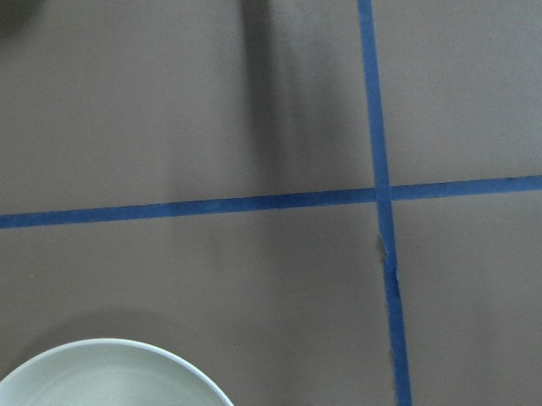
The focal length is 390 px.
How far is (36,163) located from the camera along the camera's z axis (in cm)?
29.0

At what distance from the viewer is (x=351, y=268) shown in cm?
27.2

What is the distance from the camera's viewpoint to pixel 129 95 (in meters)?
0.291

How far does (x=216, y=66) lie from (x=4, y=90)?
16.3cm

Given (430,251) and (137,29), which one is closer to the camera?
(430,251)

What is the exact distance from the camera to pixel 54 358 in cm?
25.9

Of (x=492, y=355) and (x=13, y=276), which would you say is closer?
(x=492, y=355)

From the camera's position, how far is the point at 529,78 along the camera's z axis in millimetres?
277

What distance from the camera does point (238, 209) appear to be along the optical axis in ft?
0.917

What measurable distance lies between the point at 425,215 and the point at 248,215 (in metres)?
0.124

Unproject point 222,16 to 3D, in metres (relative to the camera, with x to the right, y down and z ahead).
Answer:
(-0.037, -0.139, 0.292)

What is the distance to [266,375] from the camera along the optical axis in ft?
0.882

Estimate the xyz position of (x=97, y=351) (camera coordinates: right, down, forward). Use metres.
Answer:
(-0.116, 0.100, 0.261)

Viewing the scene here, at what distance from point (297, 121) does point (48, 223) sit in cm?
19.6

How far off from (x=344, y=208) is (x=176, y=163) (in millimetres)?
125

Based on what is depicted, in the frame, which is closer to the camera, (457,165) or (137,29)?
(457,165)

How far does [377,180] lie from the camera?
0.276m

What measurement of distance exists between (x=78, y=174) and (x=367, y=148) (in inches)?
8.30

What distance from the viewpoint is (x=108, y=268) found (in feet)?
0.921

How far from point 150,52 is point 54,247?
16.0cm

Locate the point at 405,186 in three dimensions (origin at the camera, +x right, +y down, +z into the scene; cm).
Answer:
(9.3, -1.1, 27.5)
